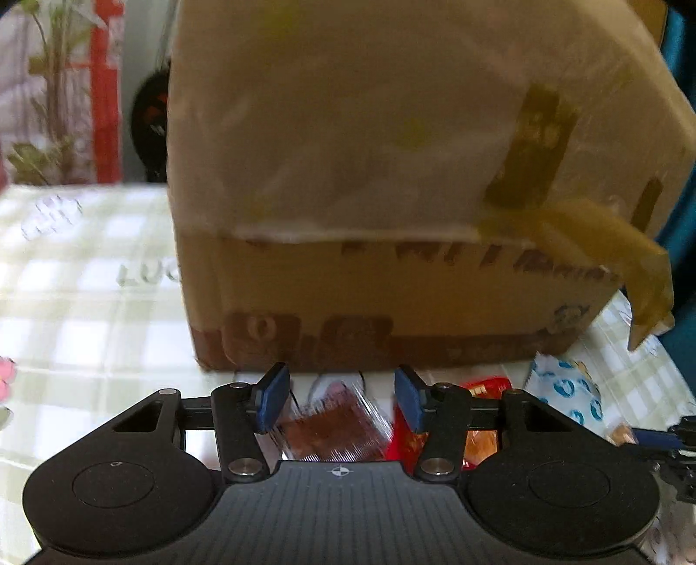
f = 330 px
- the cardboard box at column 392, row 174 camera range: 0.099 metres
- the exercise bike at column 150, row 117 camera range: 0.884 metres
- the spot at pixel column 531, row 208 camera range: 0.116 metres
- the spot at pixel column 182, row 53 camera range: 0.061 metres
